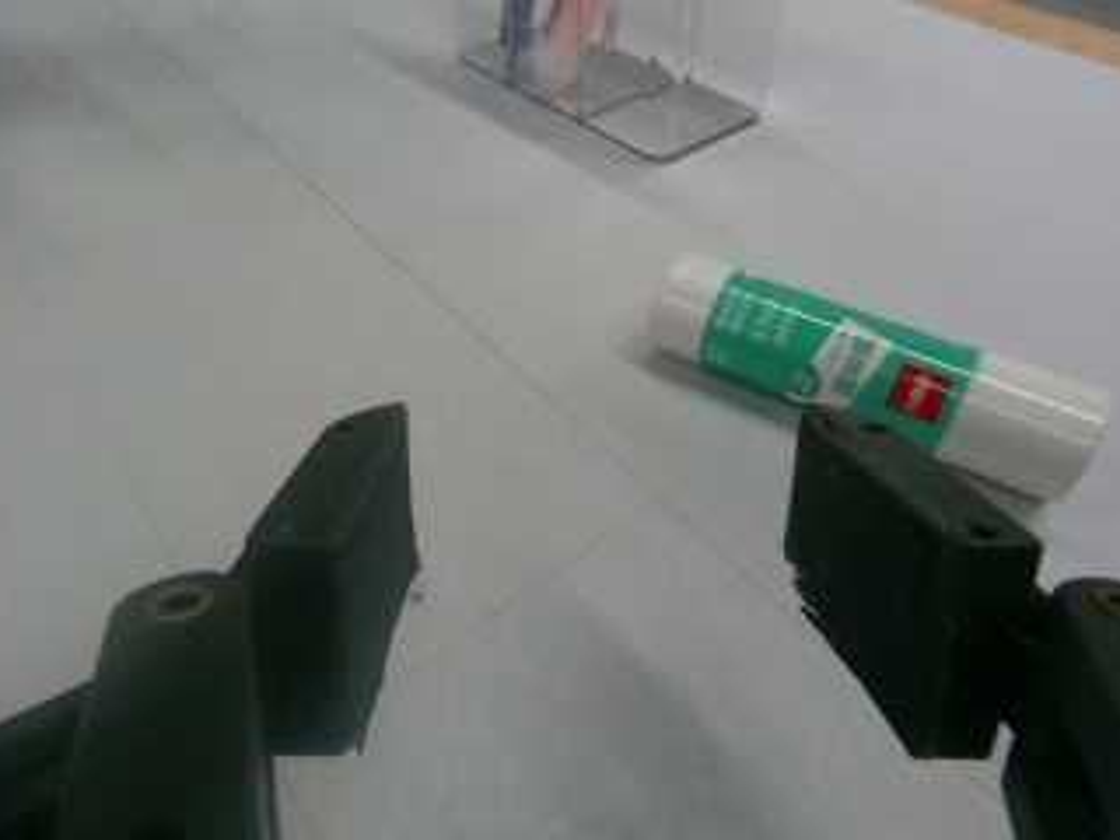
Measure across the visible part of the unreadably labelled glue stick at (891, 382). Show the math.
Real size ~ 9.5 cm
Edges: (654, 303), (1092, 450)
Size in the image = sqrt((1092 - 654)**2 + (450 - 303)**2) = 462 px
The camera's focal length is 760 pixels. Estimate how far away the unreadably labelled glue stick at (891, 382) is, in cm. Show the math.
Depth = focal length * real size / size in the image = 760 * 9.5 / 462 = 15.6 cm
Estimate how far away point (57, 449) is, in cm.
18.5
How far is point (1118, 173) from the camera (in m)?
0.257
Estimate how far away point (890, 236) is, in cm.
23.5
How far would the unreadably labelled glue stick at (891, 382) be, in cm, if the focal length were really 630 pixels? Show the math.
Depth = focal length * real size / size in the image = 630 * 9.5 / 462 = 13.0 cm
